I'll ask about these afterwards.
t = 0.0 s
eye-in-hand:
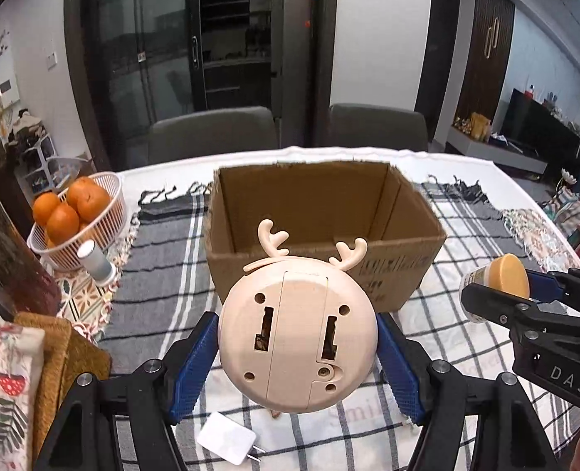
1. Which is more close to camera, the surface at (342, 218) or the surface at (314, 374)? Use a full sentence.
Comparing how far the surface at (342, 218) and the surface at (314, 374) are from the camera, the nearer is the surface at (314, 374).
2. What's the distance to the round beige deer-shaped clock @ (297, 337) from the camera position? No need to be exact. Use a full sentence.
The image puts the round beige deer-shaped clock @ (297, 337) at a depth of 94 millimeters.
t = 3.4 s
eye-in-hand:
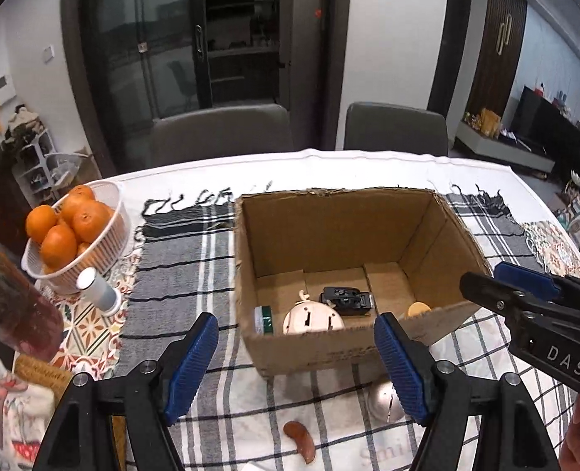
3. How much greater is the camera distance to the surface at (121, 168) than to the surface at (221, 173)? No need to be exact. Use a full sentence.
Measured from the camera, the surface at (121, 168) sits behind the surface at (221, 173) by 932 millimeters.
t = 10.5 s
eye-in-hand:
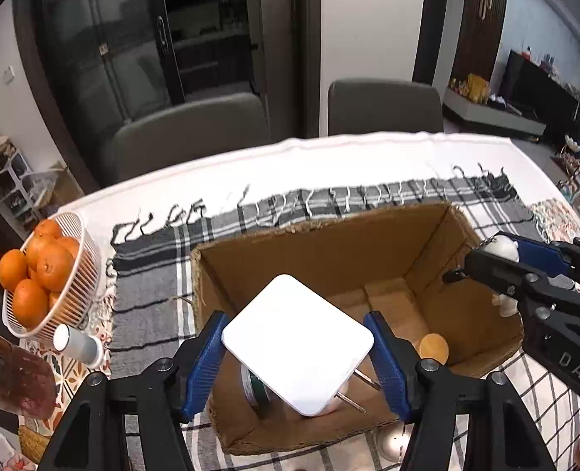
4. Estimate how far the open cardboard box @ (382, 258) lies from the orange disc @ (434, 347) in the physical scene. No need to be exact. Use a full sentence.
The actual distance between the orange disc @ (434, 347) and the open cardboard box @ (382, 258) is close to 113 millimeters.
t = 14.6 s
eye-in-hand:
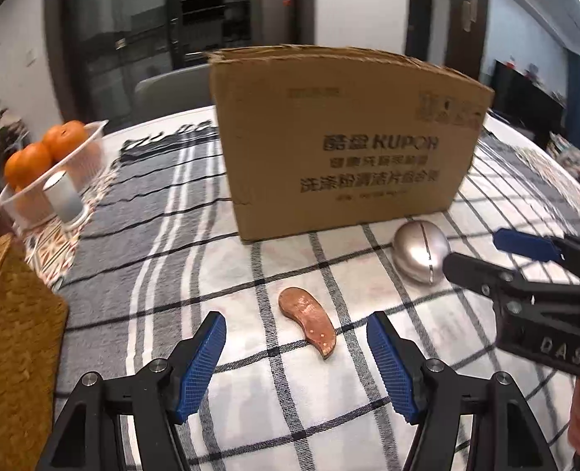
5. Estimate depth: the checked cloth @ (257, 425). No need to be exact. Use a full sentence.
The depth of the checked cloth @ (257, 425) is 119 millimeters.
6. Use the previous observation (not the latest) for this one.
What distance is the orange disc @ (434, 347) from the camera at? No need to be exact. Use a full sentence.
The estimated depth of the orange disc @ (434, 347) from the camera is 216 millimeters.
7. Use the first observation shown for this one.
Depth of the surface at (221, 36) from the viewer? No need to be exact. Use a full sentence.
Seen from the camera, the surface at (221, 36) lies at a depth of 2515 millimeters.
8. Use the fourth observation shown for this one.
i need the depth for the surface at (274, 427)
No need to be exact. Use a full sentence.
The distance between the camera and the surface at (274, 427) comes out to 118 millimeters.
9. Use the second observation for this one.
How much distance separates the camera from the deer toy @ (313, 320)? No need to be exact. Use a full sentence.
The distance between the camera and the deer toy @ (313, 320) comes out to 264 millimeters.
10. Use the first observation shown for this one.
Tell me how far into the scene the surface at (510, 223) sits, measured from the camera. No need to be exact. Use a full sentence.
From the lens, the surface at (510, 223) is about 478 millimeters away.
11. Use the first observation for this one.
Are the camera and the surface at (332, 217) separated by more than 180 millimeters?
yes
